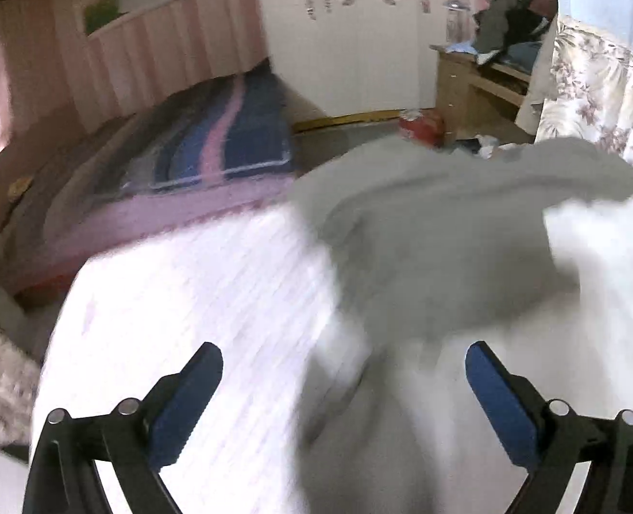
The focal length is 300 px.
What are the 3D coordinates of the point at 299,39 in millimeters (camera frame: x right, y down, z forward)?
(-159, -1602, 1772)

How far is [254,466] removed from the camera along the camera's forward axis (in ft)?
0.48

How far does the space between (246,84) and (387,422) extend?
2.17 m

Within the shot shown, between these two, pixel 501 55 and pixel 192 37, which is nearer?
pixel 501 55

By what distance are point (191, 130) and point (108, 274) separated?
1.14 metres

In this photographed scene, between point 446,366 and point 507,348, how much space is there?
43 mm

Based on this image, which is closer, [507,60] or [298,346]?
[298,346]

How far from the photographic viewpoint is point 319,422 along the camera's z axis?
148 mm

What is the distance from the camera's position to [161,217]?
1.07m

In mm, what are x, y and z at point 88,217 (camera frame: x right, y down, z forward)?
(-964, -168, 973)

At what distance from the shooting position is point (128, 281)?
0.27 m

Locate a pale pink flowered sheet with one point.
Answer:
(187, 320)

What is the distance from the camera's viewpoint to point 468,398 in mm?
142

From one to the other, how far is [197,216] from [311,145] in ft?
4.03

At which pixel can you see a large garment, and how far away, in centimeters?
(442, 253), 19.6 centimeters

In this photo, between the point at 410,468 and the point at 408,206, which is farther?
the point at 408,206

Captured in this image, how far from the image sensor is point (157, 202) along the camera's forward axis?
102.3 centimetres

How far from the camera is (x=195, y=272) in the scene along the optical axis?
0.876 feet

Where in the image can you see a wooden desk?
[481, 79]

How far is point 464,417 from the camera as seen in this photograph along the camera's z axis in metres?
0.14

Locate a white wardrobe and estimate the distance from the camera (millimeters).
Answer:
(356, 36), 1781 millimeters
